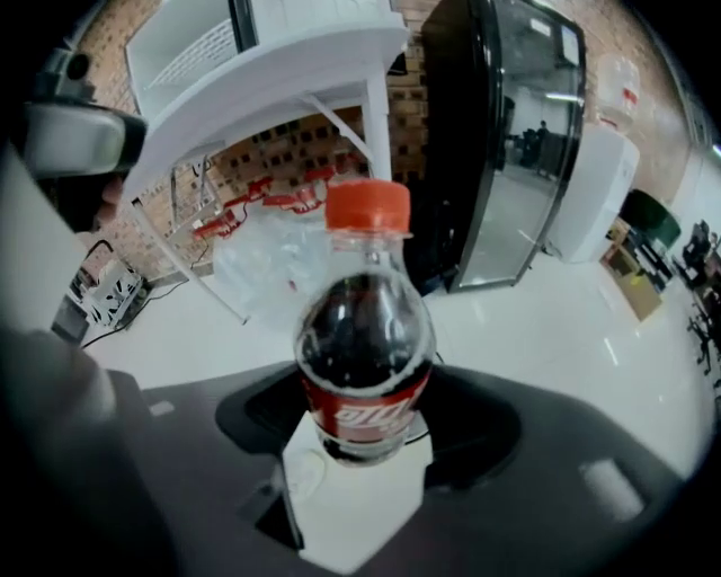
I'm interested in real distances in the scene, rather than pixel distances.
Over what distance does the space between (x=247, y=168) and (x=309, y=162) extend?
1.028 feet

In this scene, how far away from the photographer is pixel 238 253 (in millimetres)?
405

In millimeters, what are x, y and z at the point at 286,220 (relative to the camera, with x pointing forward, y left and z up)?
(352, 170, 140)

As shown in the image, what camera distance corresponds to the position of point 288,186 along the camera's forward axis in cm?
71.4

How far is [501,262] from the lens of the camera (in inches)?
21.43

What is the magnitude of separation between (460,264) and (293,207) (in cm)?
54.4

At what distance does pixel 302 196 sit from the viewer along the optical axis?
1.186 ft

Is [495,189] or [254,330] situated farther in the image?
[254,330]

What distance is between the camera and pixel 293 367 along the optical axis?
0.233 ft

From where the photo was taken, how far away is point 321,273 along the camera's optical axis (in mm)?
417

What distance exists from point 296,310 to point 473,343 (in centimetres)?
66.9

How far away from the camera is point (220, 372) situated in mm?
607

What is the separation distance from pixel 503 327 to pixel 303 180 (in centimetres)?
106.4

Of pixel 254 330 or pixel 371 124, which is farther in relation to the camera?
pixel 254 330

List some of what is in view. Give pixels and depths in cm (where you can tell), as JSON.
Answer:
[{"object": "glass door", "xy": [507, 136]}, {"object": "cola bottle", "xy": [363, 339], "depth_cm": 5.3}]

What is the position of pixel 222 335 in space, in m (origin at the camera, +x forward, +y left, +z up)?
(0.729, 0.739, -0.279)

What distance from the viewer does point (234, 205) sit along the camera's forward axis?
17.31 inches

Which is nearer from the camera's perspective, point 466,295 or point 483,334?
point 483,334
